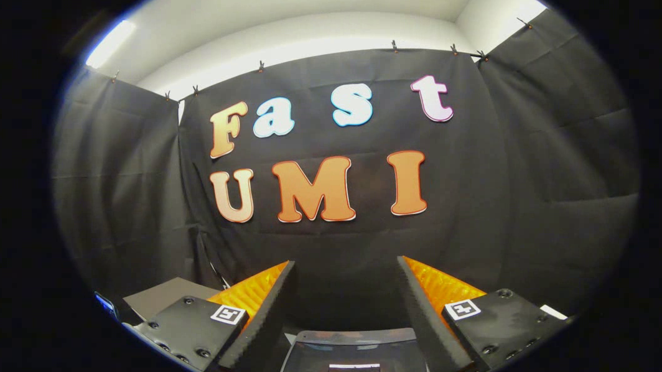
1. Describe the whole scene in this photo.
A fisheye view shows a booth hung with black cloth, with colourful letters spelling "Fast UMI" on the back. Two gripper fingers with orange inner parts and square black-and-white markers reach in from the bottom. Above the cloth are a pale wall and ceiling, with a bright light at the upper left.
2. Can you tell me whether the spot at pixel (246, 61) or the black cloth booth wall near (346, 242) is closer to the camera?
The black cloth booth wall near (346, 242) is closest.
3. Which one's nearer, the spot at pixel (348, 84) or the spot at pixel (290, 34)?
The nearer one is the spot at pixel (348, 84).
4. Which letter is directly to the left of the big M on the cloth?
The letter U is directly to the left of the M.
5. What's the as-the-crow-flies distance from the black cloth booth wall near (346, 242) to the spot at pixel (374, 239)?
Roughly 5.1 inches in a straight line.
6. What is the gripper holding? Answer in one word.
Nothing
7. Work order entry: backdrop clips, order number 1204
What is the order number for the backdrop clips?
The order number for the backdrop clips is 1204.
